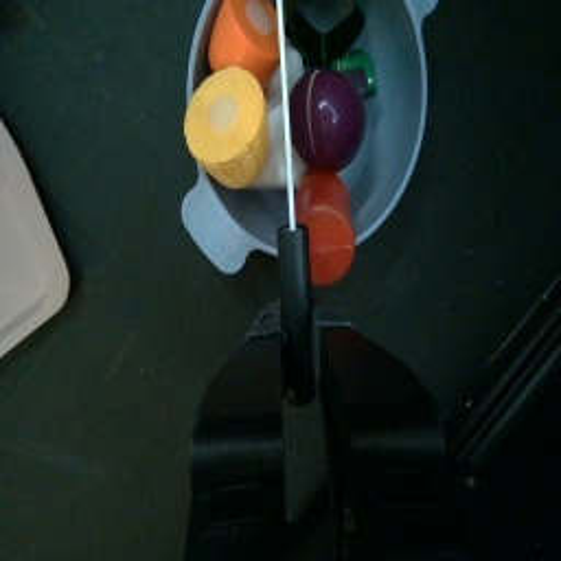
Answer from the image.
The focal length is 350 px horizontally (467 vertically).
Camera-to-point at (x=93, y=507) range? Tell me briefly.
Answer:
233mm from the camera.
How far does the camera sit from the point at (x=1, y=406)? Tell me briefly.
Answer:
Maybe 221mm.
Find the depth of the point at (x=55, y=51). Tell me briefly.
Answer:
Estimated at 198mm.
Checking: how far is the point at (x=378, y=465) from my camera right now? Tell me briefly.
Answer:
Its depth is about 71mm.
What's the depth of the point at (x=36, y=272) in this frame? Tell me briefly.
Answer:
Close to 210mm.
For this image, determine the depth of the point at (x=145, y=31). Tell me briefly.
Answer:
Somewhere near 199mm.
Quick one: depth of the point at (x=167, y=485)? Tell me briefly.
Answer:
About 233mm from the camera.
